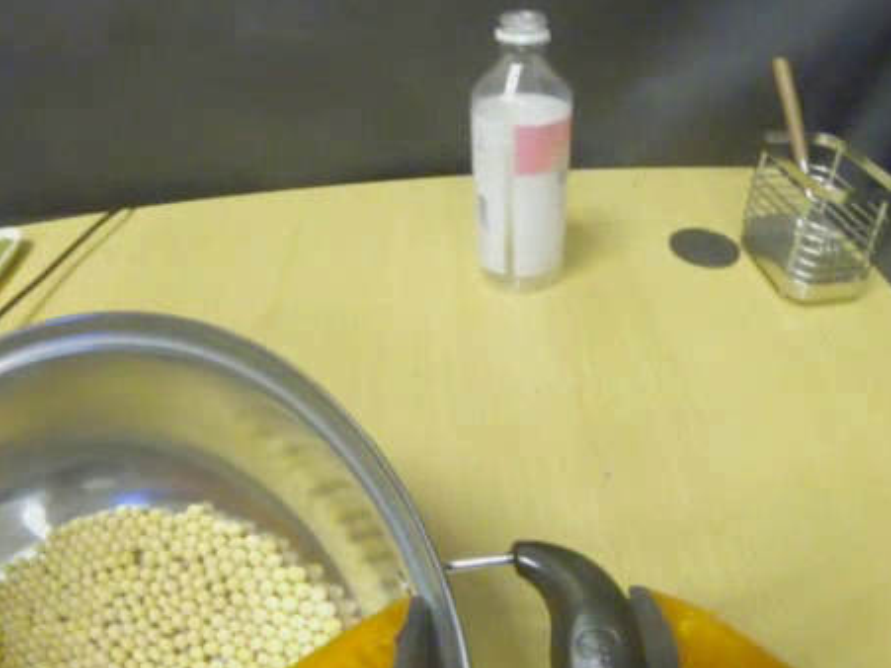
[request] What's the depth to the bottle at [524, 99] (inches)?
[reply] 14 inches
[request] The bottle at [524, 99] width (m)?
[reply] 0.06 metres
